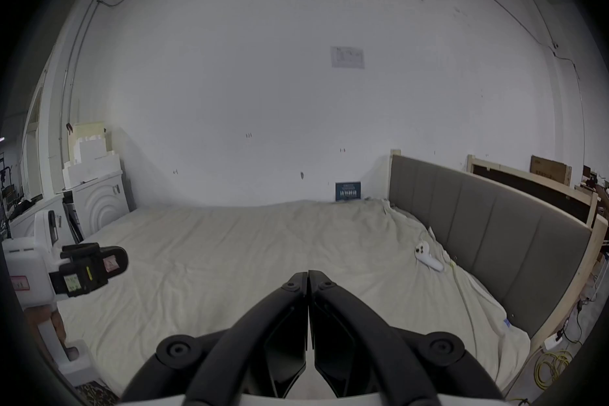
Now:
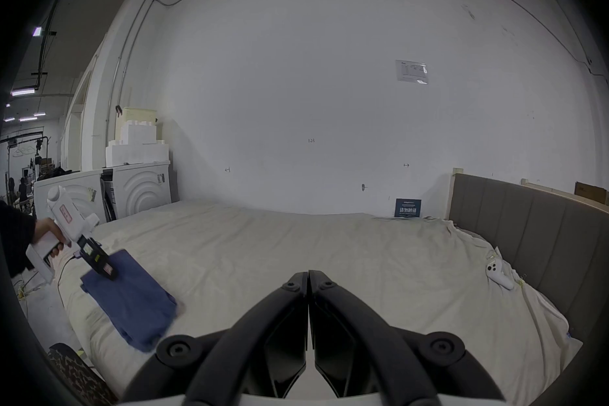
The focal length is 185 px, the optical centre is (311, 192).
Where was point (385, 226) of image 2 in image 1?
[323, 212]
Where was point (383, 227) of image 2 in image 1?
[321, 213]
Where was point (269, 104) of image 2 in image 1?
[207, 104]
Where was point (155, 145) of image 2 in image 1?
[106, 157]
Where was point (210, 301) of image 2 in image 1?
[169, 300]
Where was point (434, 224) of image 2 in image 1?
[372, 205]
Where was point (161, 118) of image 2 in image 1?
[109, 127]
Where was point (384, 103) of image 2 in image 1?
[318, 93]
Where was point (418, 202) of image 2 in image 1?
[358, 184]
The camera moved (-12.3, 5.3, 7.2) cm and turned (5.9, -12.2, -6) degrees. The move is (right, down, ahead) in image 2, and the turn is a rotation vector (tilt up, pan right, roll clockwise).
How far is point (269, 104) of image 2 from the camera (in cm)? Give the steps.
Same point in image 1: (207, 104)
Lens distortion: too large to triangulate
Depth by eye: about 115.3 cm
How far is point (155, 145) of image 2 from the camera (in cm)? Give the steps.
Same point in image 1: (106, 157)
Lens distortion: too large to triangulate
Depth by eye: about 115.7 cm
